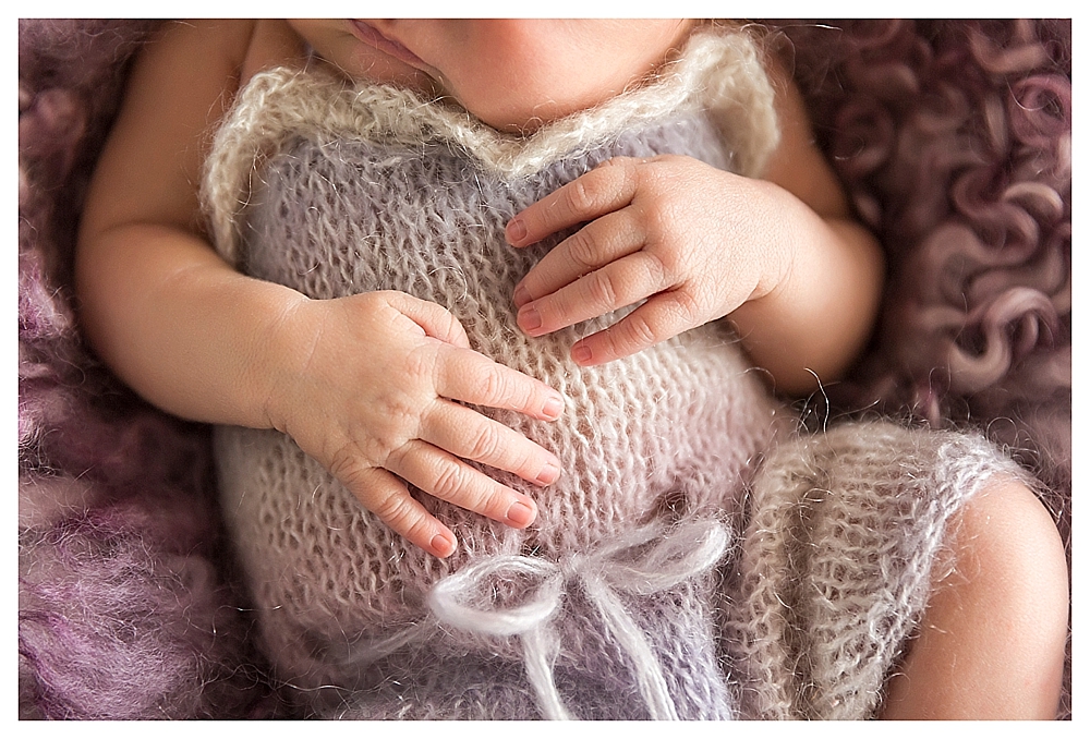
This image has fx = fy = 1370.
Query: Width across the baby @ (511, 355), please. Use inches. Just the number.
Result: 6.7
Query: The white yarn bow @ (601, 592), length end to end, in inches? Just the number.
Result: 2.5
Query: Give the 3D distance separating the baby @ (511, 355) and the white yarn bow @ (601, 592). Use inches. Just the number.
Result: 2.1
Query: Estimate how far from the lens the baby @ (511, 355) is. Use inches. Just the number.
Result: 11.7
